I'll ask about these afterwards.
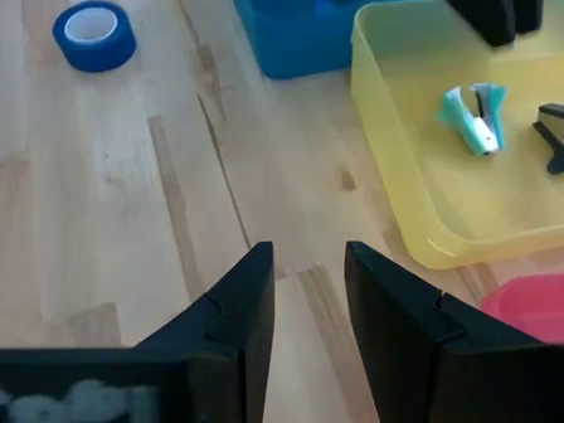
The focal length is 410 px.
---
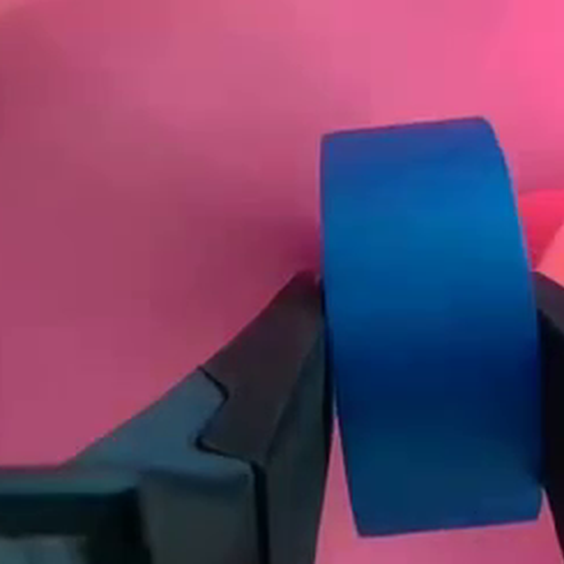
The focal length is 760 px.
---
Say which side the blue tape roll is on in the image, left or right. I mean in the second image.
right

